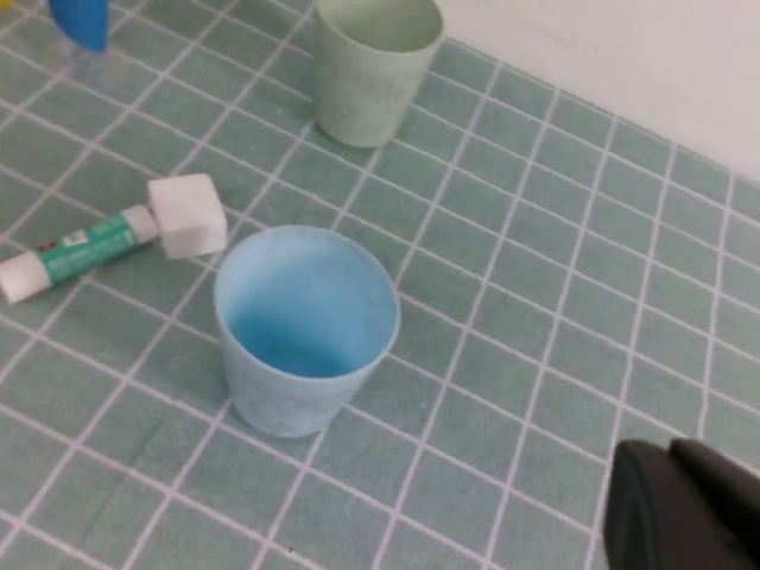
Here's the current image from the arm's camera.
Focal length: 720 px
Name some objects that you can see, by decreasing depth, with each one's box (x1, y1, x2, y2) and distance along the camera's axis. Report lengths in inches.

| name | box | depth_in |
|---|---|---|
| pale green cup | [316, 0, 444, 147] | 16.3 |
| white cube | [148, 175, 228, 259] | 15.2 |
| light blue cup | [214, 226, 400, 438] | 14.2 |
| green and white tube | [0, 205, 159, 304] | 14.0 |

